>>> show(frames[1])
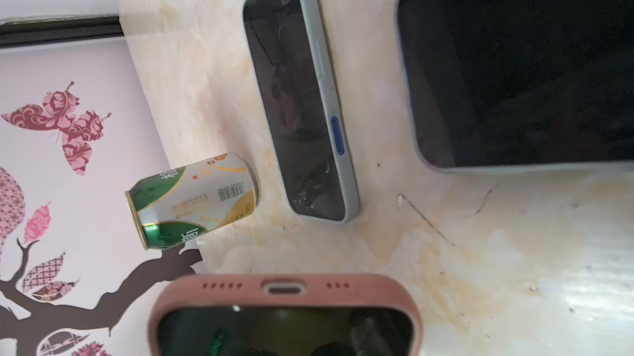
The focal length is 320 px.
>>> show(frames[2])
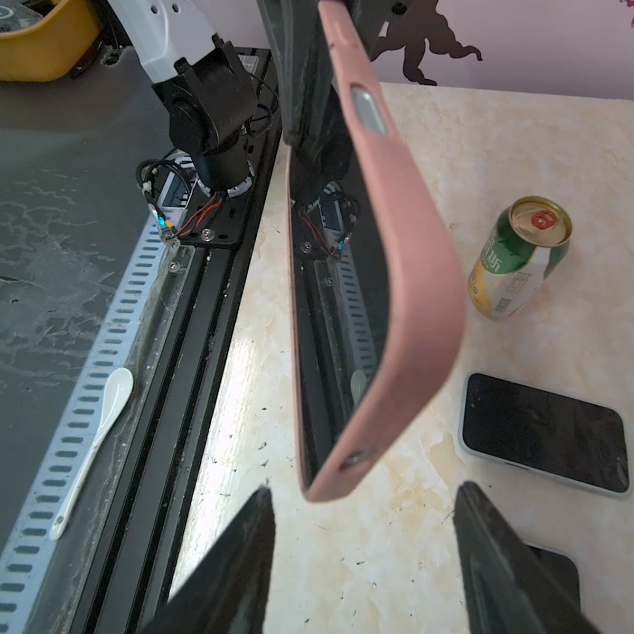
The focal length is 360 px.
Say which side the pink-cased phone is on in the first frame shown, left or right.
Left.

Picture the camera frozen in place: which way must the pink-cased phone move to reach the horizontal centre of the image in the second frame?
Left.

